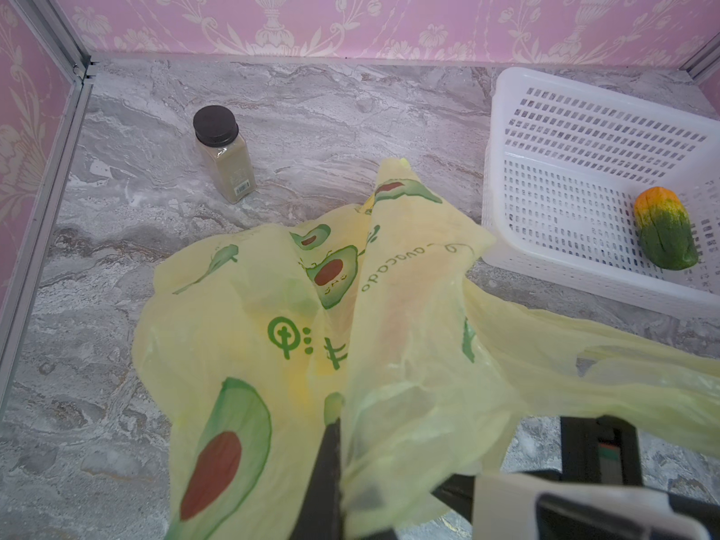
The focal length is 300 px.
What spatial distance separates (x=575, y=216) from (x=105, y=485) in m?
0.636

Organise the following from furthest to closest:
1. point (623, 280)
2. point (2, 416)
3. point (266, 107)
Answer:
point (266, 107)
point (623, 280)
point (2, 416)

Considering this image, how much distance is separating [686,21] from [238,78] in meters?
0.832

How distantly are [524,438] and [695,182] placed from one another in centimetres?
45.2

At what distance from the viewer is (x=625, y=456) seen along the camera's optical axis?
0.457 feet

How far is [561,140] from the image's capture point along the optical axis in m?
0.479

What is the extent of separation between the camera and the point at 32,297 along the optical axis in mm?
312

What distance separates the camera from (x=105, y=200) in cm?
36.4

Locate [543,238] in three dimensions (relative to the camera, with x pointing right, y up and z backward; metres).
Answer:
(0.256, 0.042, -0.440)

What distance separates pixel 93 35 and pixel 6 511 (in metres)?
0.596

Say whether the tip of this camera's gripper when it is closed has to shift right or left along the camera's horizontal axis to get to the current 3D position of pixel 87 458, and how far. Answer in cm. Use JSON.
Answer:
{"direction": "left", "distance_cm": 24.9}

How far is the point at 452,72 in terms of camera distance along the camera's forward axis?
21.78 inches

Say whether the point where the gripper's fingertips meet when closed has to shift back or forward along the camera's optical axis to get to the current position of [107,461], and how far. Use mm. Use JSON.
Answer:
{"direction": "forward", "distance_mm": 179}

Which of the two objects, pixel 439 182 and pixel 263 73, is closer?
pixel 439 182

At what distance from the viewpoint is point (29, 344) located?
29.5cm

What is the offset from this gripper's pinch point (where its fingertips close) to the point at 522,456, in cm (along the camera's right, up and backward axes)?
(17.8, -13.6, -24.1)

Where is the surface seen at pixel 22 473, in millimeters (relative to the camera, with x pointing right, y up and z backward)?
(-305, -172, -260)

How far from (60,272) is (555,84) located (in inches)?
25.70

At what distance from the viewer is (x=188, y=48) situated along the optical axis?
0.491 metres

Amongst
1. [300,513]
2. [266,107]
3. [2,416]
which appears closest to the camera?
[300,513]

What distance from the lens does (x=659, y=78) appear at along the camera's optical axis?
0.639 m

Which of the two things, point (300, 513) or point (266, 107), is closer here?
point (300, 513)

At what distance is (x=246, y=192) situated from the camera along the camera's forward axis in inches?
15.24

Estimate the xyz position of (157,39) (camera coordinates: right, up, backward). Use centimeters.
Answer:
(-33.4, 35.4, -47.4)

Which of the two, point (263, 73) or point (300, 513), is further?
point (263, 73)

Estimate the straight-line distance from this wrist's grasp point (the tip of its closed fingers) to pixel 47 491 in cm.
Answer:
34.7

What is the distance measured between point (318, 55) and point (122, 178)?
1.249 ft
